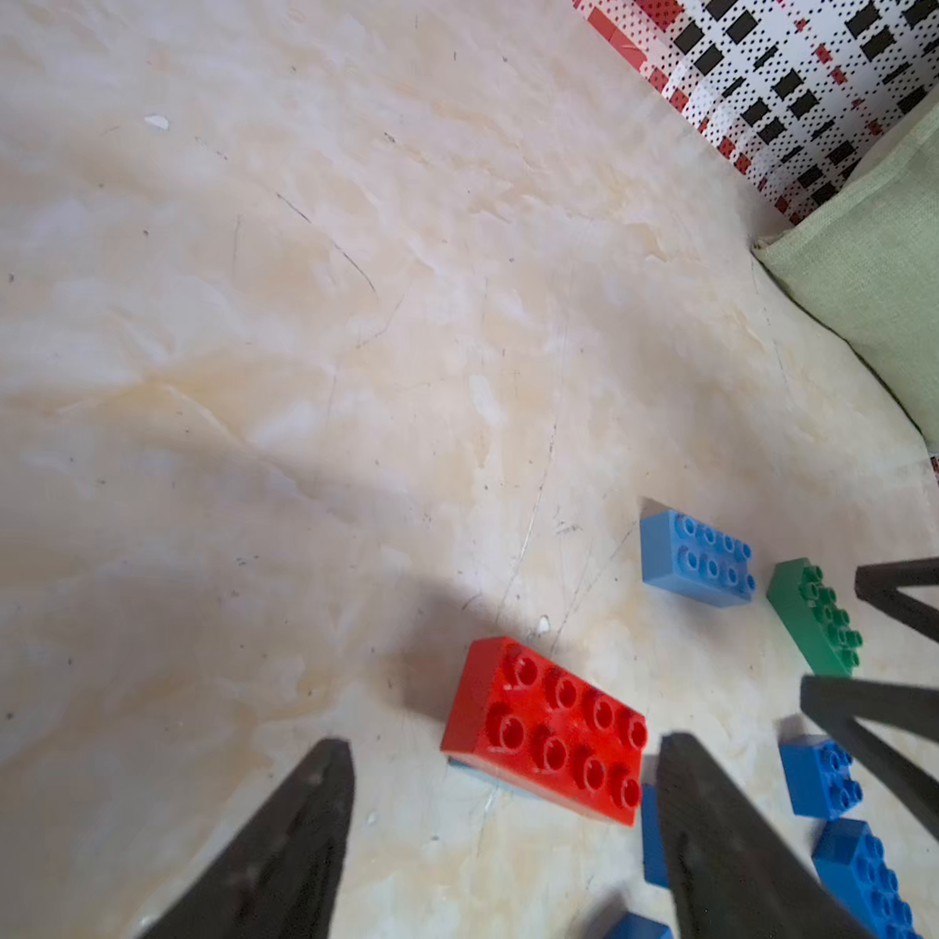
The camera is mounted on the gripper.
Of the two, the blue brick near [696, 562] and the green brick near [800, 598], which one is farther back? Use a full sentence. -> As for the blue brick near [696, 562] and the green brick near [800, 598], the farther away is the green brick.
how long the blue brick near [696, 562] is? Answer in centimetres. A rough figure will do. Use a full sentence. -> The estimated length of the blue brick near [696, 562] is 6 centimetres.
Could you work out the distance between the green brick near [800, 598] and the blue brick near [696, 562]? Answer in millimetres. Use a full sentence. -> The direct distance between the green brick near [800, 598] and the blue brick near [696, 562] works out to 106 millimetres.
